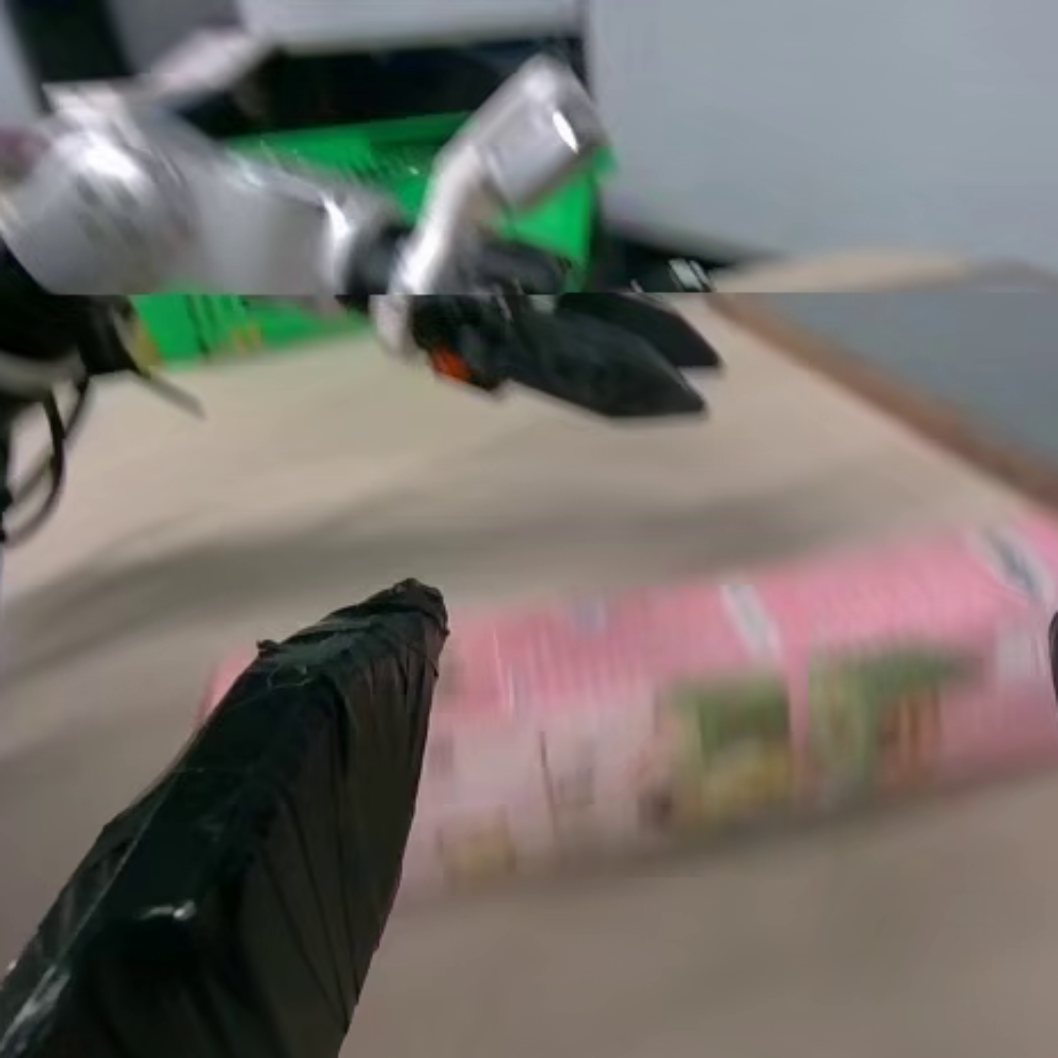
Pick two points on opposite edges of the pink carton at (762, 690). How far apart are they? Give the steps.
Physical size ≈ 6.9 cm
Edges: (739, 575), (787, 812)
Size in pixels = √((787 - 739)² + (812 - 575)²) = 242 px
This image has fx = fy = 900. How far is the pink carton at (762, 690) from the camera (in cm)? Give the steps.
Depth = focal length × physical size / size in pixels = 900 × 6.9 / 242 = 25.7 cm
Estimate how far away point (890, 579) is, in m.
0.261
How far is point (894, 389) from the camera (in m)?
0.484
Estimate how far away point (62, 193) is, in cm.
29.2
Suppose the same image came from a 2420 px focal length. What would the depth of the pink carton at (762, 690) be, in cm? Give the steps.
Depth = focal length × physical size / size in pixels = 2420 × 6.9 / 242 = 69.0 cm
